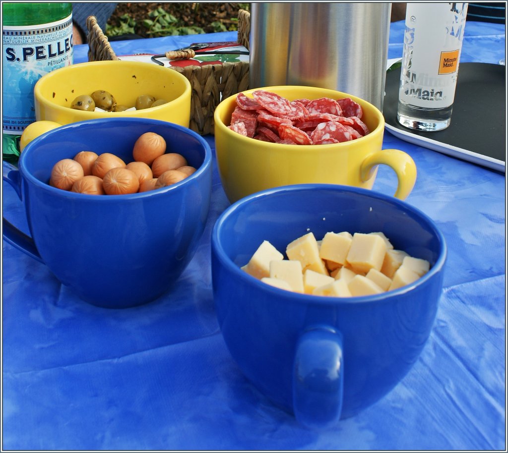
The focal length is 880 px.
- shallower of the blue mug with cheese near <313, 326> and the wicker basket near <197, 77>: the blue mug with cheese
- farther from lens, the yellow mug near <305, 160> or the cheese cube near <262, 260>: the yellow mug
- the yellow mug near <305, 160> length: 5.2 in
